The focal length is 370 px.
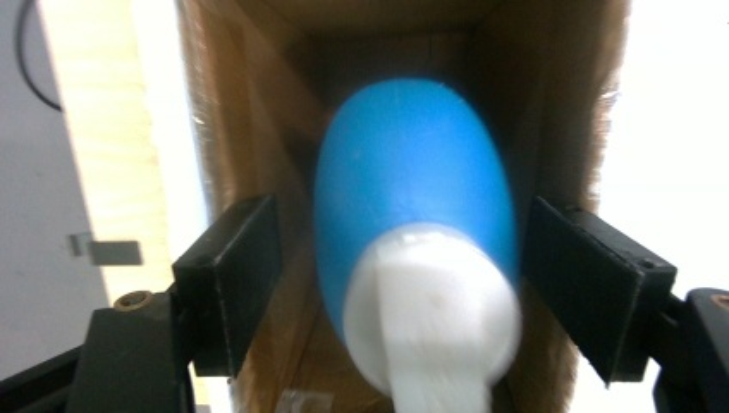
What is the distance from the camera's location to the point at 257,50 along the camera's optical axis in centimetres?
12.3

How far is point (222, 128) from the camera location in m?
0.10

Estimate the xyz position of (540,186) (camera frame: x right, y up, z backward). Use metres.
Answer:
(0.048, 0.006, -0.102)

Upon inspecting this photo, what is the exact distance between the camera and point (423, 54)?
237 millimetres

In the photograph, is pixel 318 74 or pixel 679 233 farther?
pixel 679 233

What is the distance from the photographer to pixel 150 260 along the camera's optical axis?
1.012 feet

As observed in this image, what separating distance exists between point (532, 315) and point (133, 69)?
0.981 ft

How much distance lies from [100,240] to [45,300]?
1.05 m

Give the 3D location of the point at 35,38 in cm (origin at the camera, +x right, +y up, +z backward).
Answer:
(-78.3, 40.0, -88.2)

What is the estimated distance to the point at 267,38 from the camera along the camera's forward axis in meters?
0.13

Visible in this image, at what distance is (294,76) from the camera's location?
167 millimetres

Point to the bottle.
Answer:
(416,250)

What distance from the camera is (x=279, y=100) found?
145 mm

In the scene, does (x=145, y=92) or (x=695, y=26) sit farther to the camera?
(x=145, y=92)

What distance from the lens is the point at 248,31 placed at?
11.6 cm

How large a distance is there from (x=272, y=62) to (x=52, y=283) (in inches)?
49.81

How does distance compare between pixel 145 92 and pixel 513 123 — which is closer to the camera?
pixel 513 123

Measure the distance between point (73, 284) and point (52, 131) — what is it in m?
0.42
